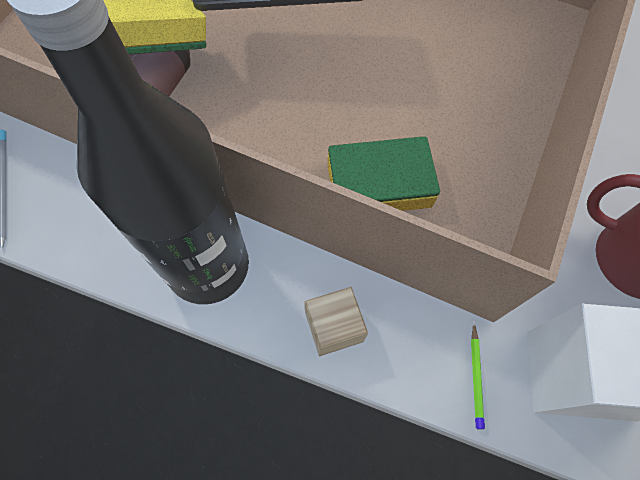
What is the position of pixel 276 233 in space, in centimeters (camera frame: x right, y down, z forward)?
(-4.1, -0.6, 47.0)

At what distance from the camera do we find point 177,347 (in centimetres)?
114.8

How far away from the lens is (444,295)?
43.6cm

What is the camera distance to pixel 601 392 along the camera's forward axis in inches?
12.93

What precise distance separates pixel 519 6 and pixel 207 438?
0.973 m

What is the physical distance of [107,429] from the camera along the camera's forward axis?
108.0 cm

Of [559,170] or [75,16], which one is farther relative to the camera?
[559,170]

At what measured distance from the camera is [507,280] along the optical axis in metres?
0.360

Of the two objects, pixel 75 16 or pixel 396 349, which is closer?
pixel 75 16

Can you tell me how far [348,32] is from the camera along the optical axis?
1.835ft

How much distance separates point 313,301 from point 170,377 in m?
0.829

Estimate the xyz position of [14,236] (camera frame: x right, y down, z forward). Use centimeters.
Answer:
(-28.1, -0.3, 46.4)

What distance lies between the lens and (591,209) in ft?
1.458

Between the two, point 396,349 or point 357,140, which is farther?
point 357,140

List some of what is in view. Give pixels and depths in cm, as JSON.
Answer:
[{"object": "block", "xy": [335, 321], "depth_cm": 39.9}, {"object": "pen", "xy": [3, 188], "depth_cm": 47.5}]

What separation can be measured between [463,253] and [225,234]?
16.7cm

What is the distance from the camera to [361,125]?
0.514m

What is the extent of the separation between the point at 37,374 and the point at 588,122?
1174 millimetres
